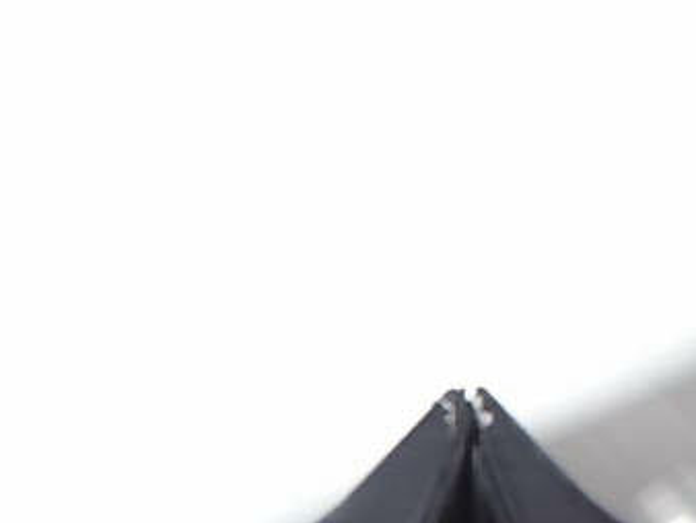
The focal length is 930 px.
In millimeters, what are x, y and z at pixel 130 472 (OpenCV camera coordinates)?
(-187, 184, 856)

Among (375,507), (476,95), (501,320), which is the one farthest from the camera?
(501,320)

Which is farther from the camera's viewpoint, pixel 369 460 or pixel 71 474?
pixel 369 460

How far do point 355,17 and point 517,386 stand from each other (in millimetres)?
405

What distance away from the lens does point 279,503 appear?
2.979 feet

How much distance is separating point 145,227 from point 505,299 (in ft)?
1.11

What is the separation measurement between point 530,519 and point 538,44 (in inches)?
28.93

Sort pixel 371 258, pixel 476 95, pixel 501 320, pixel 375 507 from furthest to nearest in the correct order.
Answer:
pixel 501 320, pixel 371 258, pixel 476 95, pixel 375 507

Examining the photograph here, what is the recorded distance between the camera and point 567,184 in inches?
33.38

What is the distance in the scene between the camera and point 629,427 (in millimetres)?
836

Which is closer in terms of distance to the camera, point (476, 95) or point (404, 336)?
point (476, 95)

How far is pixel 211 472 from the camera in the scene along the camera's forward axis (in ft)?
2.88

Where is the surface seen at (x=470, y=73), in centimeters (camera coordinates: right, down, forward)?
(10.3, -16.0, 78.1)

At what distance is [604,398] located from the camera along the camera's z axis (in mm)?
895

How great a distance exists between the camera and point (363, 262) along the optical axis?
0.84m

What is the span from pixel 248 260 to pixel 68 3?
247 mm

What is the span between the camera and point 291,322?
849mm

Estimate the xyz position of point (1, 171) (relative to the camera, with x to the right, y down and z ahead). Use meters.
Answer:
(-0.259, -0.068, 0.745)

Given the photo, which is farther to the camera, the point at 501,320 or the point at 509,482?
the point at 501,320

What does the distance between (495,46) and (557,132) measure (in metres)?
0.10

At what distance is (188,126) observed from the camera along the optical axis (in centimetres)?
75.6

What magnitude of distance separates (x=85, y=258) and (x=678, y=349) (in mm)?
561

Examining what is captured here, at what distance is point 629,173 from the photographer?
2.798 ft
